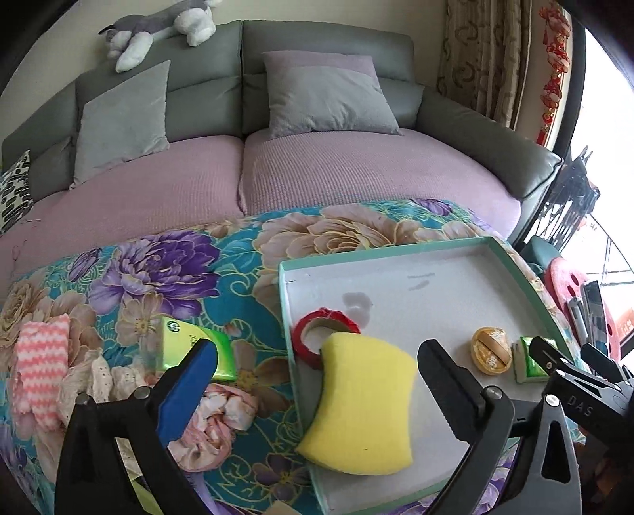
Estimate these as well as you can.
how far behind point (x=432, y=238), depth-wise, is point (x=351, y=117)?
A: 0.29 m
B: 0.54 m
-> A
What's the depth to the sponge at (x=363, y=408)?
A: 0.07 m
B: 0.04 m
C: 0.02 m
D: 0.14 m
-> D
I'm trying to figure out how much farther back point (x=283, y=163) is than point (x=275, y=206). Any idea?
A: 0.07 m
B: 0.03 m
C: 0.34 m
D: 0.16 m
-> A
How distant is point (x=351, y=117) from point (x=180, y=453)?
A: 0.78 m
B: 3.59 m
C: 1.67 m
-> A
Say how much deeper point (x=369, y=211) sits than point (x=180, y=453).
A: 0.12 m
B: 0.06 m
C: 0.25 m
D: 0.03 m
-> C
